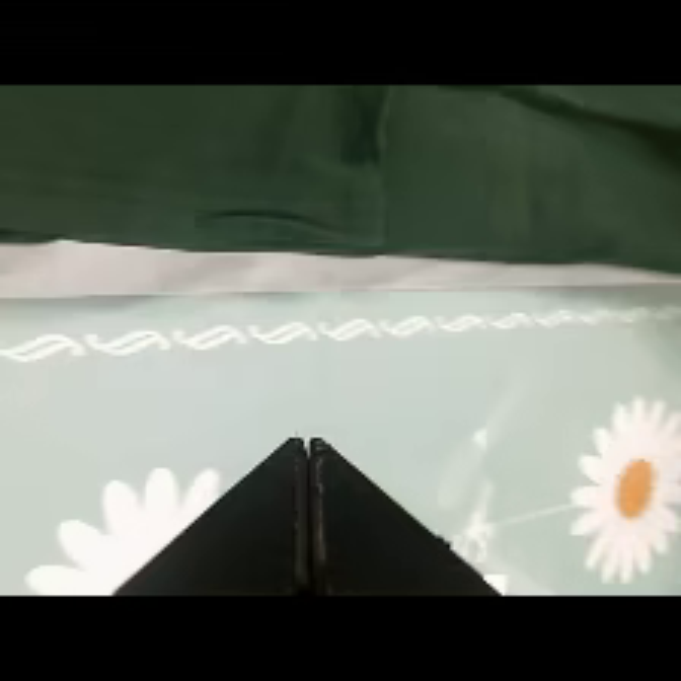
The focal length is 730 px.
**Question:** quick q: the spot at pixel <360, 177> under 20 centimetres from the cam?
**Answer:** No.

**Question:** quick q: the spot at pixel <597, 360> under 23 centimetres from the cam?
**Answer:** No.

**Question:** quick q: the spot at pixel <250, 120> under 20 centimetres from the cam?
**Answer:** No.

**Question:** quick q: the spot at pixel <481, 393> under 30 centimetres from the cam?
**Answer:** No.

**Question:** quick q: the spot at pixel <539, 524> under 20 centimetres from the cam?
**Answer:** No.

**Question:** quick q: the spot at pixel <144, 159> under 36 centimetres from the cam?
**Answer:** Yes.

